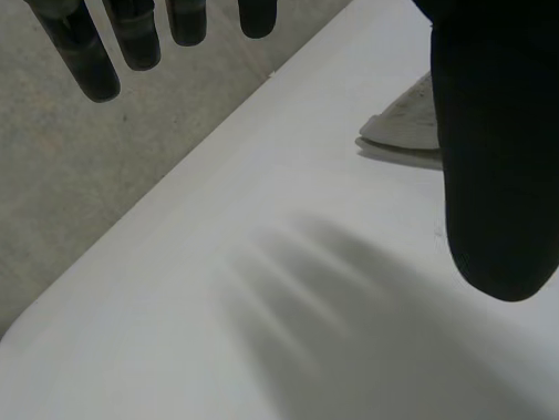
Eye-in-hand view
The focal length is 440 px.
distance camera to the point at column 45, row 163 = 0.60 m
the point at column 378, row 222-the point at column 316, row 345 closer to camera = the point at column 316, row 345
foreground pick, the point at column 143, row 245 vs the point at column 265, row 418 = the point at column 265, row 418
the point at column 143, row 245 ↔ the point at column 45, row 163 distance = 0.23 m
the point at column 227, row 319 distance from lens = 0.28 m
